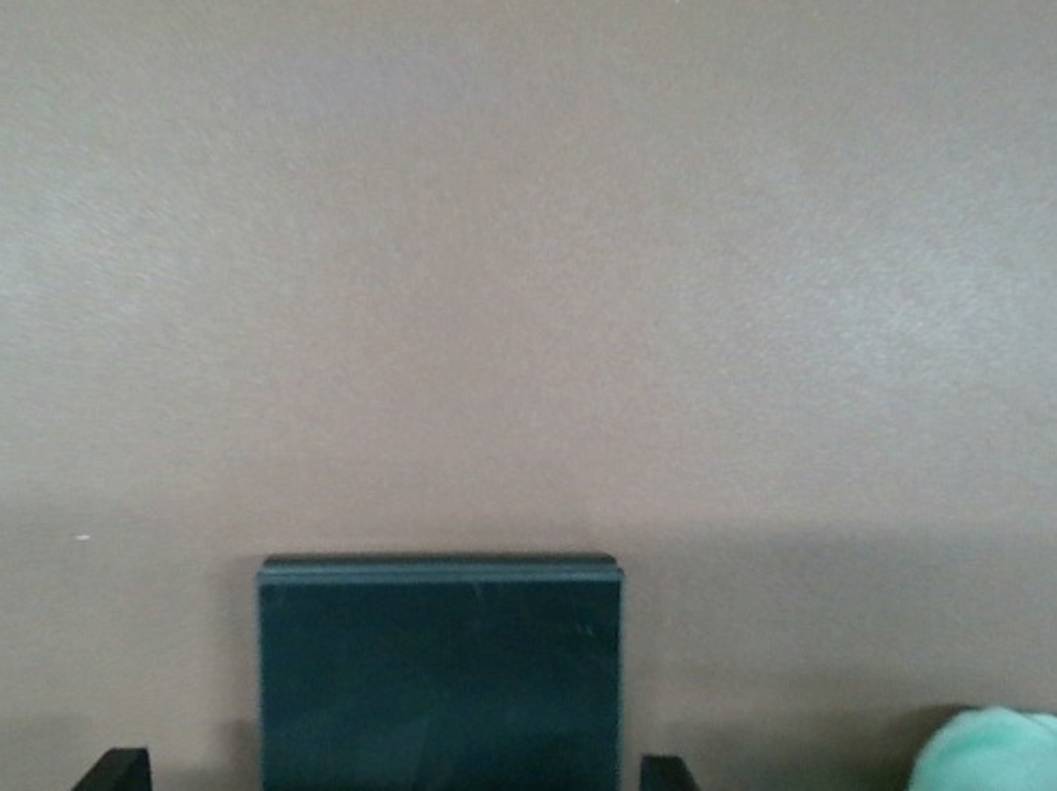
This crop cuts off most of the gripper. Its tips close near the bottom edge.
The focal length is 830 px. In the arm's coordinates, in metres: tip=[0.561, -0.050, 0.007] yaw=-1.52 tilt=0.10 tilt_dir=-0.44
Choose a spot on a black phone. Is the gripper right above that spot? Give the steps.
Black phone: at (440, 751)
Where the gripper would land: (403, 773)
Gap right in the picture ≈ 0.007 m
Gap up in the picture ≈ 0.004 m
Picture right, in the arm's axes = (cos(yaw), sin(yaw)) = (cos(-1.52), sin(-1.52)) = (0.051, -0.999)
Picture up, in the arm's axes = (-sin(yaw), cos(yaw)) = (0.999, 0.051)
Move = gap right · picture right + gap up · picture up = 0.007 · (0.051, -0.999) + 0.004 · (0.999, 0.051) = (0.004, -0.007) m
Target = tip + move = (0.561, -0.050) + (0.004, -0.007) = (0.565, -0.057) m
Length of the move = √(0.004² + (-0.007)²) = 0.008 m
Lined up (within 0.02 m)? 0.008 < 0.02, so yes
